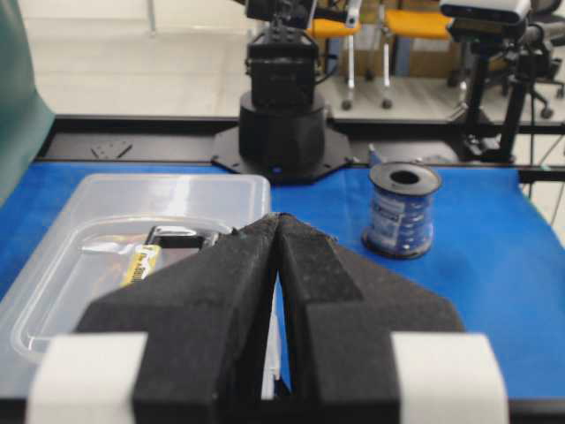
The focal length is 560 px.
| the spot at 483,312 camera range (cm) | 10.3 |
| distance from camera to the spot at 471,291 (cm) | 10.7 |
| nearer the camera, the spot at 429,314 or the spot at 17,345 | spot at 429,314 |
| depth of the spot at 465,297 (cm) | 11.0 |
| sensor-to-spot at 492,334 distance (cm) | 9.9 |
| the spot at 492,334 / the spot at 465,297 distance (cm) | 1.2 |
